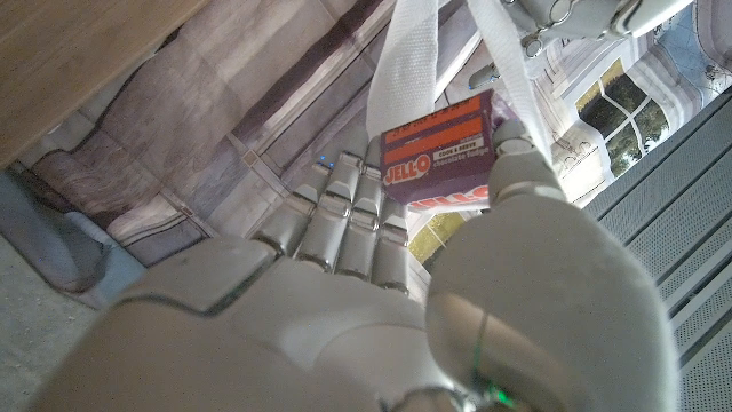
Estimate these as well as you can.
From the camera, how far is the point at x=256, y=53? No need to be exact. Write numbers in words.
forty-nine centimetres
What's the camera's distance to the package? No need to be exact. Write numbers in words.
twelve centimetres
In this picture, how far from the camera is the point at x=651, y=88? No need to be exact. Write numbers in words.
sixty-five centimetres
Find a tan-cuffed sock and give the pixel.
not in this picture
